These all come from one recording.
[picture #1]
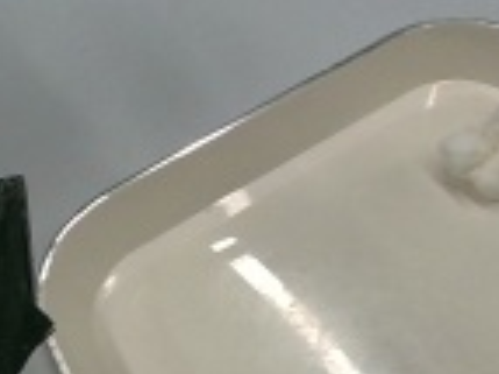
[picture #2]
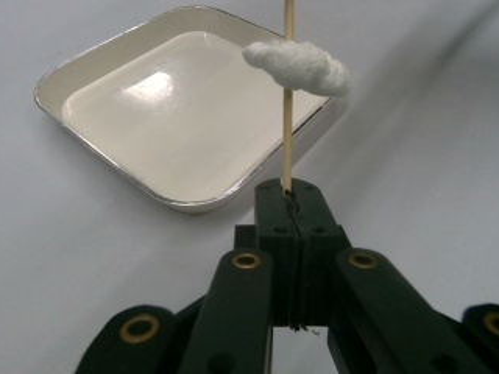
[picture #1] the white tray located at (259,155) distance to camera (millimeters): 211
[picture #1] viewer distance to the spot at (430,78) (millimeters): 223
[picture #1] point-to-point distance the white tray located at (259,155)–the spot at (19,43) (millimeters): 116
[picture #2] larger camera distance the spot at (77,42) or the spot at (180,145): spot at (77,42)
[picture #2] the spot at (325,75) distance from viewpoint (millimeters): 98
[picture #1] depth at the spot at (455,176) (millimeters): 201
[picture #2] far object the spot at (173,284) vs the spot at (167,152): spot at (167,152)
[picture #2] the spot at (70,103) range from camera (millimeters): 213
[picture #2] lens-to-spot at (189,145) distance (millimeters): 195
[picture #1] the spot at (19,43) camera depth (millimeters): 275
